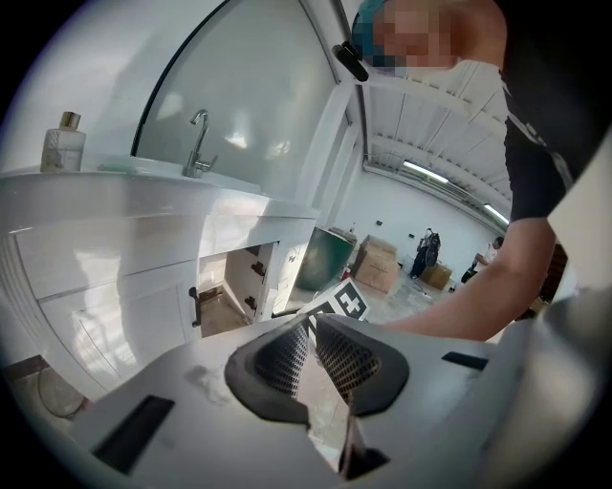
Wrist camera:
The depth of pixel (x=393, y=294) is 1879 mm.
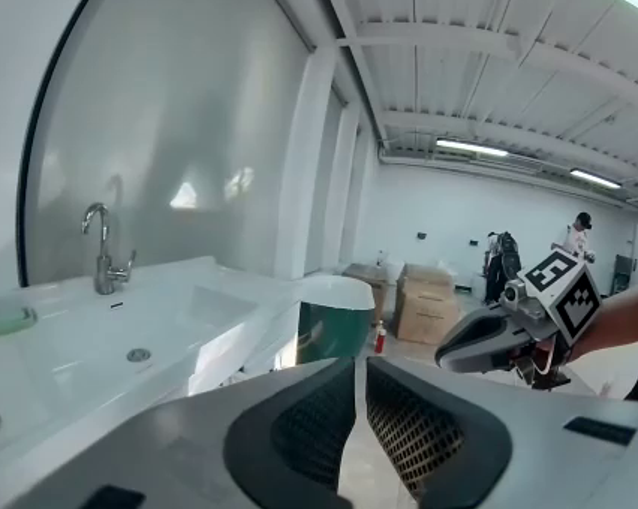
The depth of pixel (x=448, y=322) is 1756 mm.
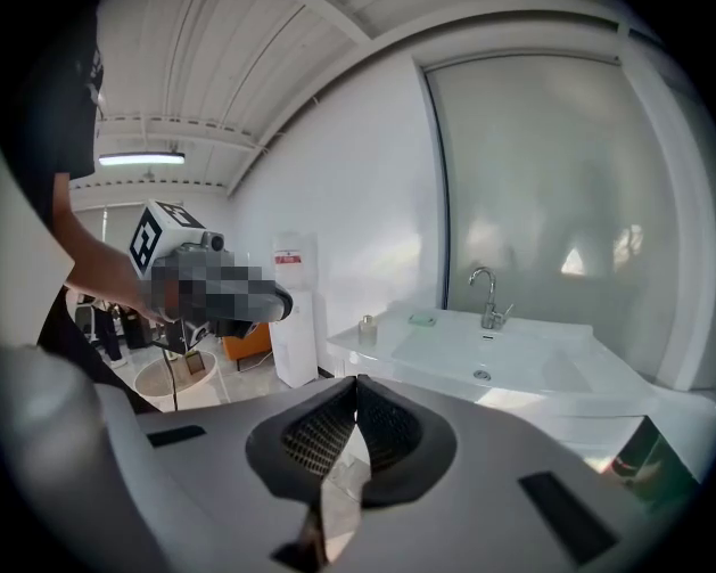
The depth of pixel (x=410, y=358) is 519 mm.
